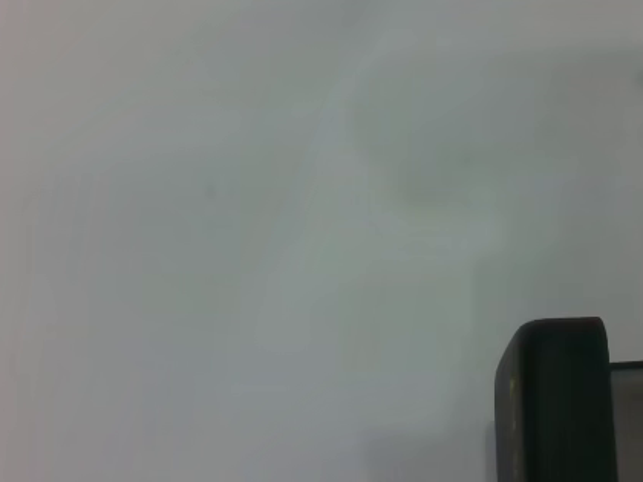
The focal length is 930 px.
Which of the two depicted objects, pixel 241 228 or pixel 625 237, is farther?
pixel 241 228

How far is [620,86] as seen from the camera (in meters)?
0.28

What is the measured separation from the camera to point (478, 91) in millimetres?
304

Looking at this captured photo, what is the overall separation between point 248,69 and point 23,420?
15.2cm

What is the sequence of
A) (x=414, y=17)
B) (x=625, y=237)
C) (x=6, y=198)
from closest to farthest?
(x=625, y=237) < (x=414, y=17) < (x=6, y=198)

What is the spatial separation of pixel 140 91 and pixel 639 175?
193mm

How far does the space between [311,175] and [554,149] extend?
0.08 metres

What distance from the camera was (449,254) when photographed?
11.39 inches

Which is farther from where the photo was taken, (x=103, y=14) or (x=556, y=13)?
(x=103, y=14)

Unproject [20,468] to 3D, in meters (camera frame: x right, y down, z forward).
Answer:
(-0.106, 0.081, 0.332)

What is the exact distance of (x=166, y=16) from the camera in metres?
0.37

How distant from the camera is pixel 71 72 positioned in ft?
1.26

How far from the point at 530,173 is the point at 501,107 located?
2.6cm

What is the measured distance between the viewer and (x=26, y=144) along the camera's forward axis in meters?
0.38

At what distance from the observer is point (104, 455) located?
1.047 ft

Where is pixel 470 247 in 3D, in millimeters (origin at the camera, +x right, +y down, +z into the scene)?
(46, 2, 287)

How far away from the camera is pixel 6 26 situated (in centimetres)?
41.1

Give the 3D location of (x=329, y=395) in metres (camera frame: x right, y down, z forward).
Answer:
(0.003, 0.049, 0.291)

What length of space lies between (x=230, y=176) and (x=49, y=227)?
0.08 m

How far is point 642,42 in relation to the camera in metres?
0.28

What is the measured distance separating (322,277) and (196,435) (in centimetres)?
6.6

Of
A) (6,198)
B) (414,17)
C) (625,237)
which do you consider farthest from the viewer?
(6,198)
